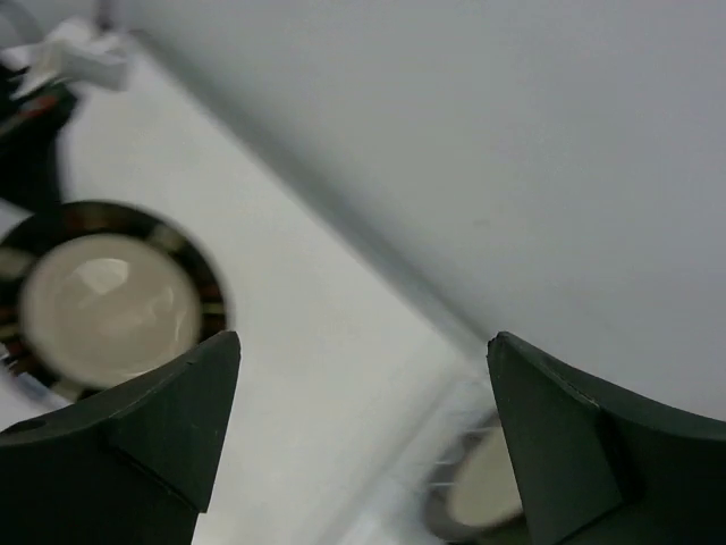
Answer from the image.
Can you tell how far the spot at pixel column 150, row 354 is from the camera? -> 16 in.
closest to cam between the spot at pixel column 538, row 303 and the spot at pixel column 239, row 508? -> The spot at pixel column 239, row 508.
Need depth of the spot at pixel column 489, row 106 from the camera. -> 20 in.
Compared with the spot at pixel column 574, row 95, is the spot at pixel column 418, row 172 closer to the camera? Return a boolean. -> False
distance from the spot at pixel column 489, row 106 to the spot at pixel column 239, row 508? -> 20 in.
